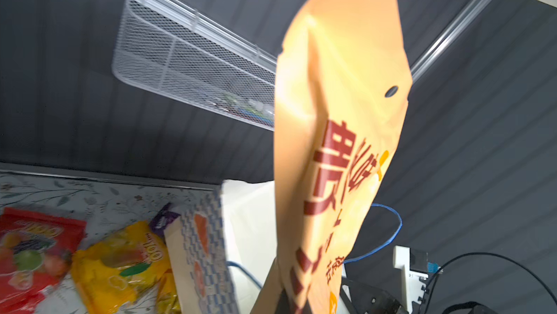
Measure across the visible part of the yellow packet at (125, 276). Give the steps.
True size ≈ 13.8 cm
Edge pixels: (106, 237), (137, 299)
Size in pixels = √((137 − 106)² + (299 − 237)²) = 69 px
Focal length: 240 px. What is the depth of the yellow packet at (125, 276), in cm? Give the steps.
Depth = focal length × true size / size in pixels = 240 × 13.8 / 69 = 48.0 cm
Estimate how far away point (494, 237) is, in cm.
59.8
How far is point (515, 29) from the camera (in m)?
0.618
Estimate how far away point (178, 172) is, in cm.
76.1
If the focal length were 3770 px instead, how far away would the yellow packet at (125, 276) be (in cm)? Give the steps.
Depth = focal length × true size / size in pixels = 3770 × 13.8 / 69 = 754.0 cm
